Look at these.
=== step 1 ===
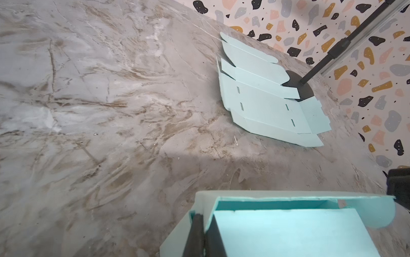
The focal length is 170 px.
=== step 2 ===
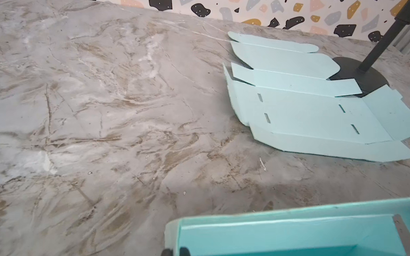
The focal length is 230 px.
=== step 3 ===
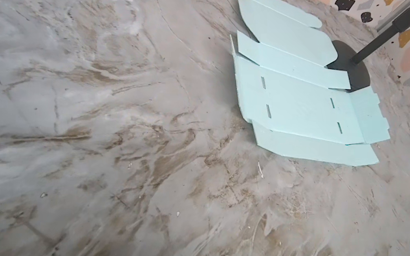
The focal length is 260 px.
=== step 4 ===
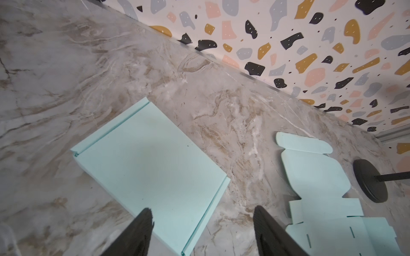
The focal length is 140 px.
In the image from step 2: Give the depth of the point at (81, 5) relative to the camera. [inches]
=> About 18 inches from the camera.
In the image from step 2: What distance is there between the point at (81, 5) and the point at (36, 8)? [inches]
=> Roughly 3 inches in a straight line.
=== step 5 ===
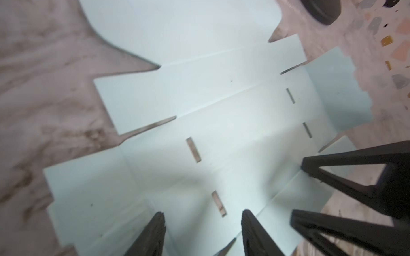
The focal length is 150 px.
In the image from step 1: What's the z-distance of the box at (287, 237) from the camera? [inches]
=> Close to 4 inches.
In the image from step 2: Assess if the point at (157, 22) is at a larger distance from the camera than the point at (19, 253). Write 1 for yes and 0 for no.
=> 1
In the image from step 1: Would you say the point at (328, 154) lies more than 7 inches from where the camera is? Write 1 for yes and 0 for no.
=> 1
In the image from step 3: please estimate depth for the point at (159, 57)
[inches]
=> About 12 inches.
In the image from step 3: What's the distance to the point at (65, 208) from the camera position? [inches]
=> That's 8 inches.
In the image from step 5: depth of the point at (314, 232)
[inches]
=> Approximately 4 inches.
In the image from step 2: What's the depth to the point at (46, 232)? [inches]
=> Roughly 7 inches from the viewpoint.
